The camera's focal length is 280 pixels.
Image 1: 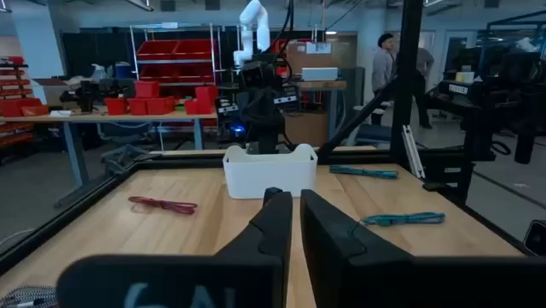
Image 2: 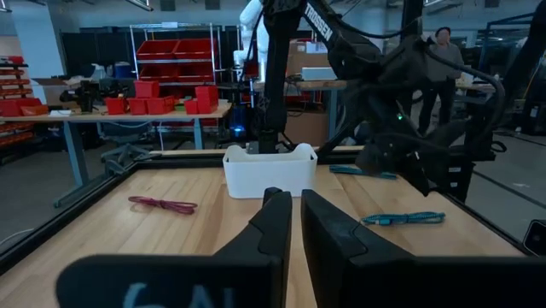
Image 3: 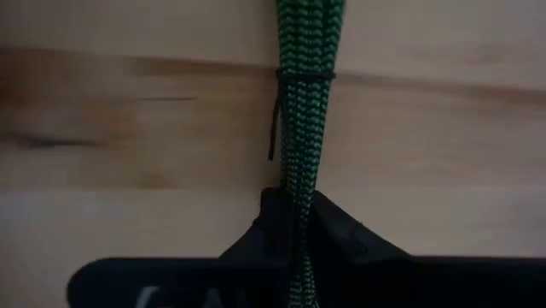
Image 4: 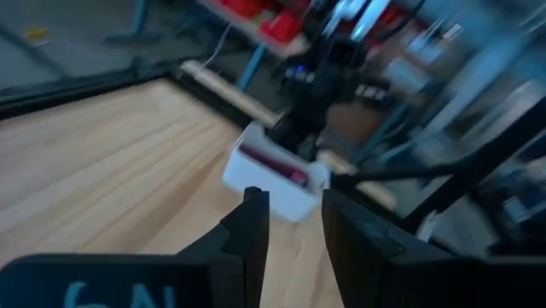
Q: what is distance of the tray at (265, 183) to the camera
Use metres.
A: 0.49 m
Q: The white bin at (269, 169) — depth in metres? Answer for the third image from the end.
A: 0.55 m
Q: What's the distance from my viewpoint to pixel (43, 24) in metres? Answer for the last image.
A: 2.13 m
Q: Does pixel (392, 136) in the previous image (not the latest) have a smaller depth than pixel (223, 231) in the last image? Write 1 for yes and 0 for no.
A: 0
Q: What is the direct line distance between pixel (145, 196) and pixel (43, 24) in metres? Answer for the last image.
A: 2.60 m
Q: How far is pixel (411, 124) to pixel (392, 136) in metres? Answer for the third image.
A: 0.01 m
